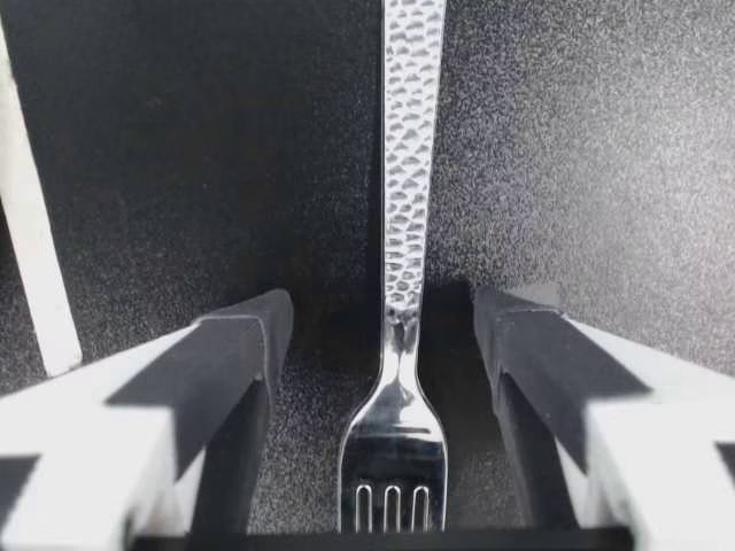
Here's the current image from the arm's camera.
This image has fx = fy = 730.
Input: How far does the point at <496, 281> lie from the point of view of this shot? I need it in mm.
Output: Close to 166 mm.
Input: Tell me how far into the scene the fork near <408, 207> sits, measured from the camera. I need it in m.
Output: 0.157 m from the camera.
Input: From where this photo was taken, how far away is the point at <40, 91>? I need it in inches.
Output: 6.0 in, roughly.
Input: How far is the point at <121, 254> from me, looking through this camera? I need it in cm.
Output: 16.2 cm, roughly.
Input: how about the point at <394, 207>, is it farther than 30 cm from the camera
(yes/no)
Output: no
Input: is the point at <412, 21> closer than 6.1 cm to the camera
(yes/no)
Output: no
